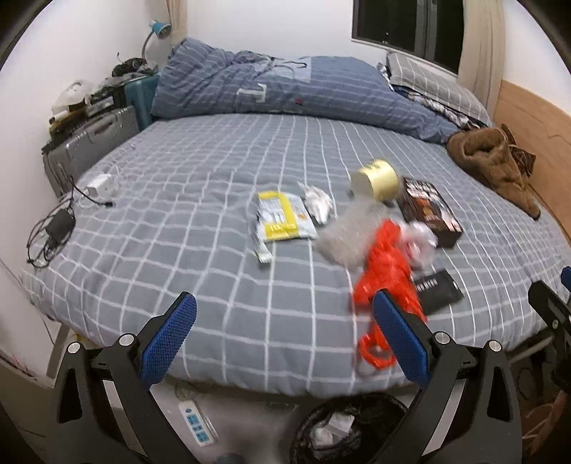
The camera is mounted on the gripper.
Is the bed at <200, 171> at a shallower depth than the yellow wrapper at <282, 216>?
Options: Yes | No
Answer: No
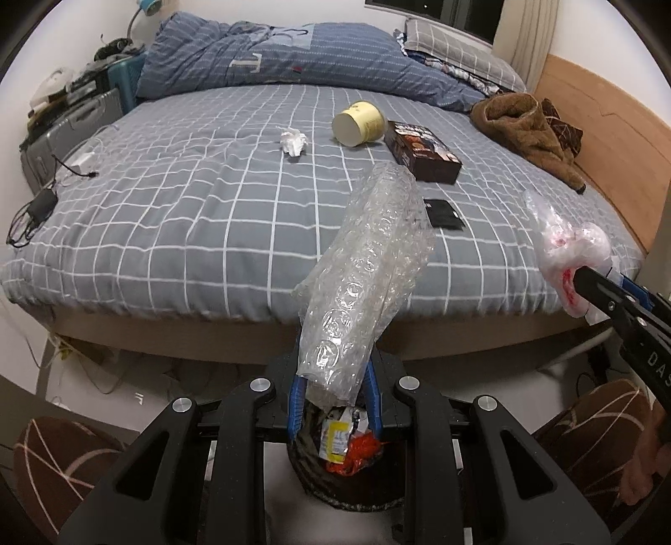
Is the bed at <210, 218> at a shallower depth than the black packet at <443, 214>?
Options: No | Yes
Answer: Yes
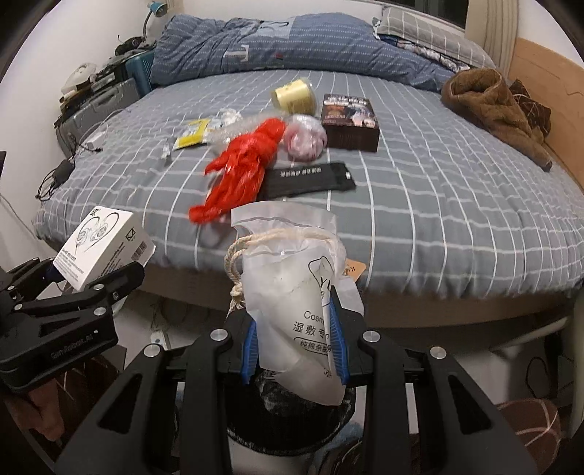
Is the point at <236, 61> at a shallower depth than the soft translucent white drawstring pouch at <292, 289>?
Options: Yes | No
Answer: No
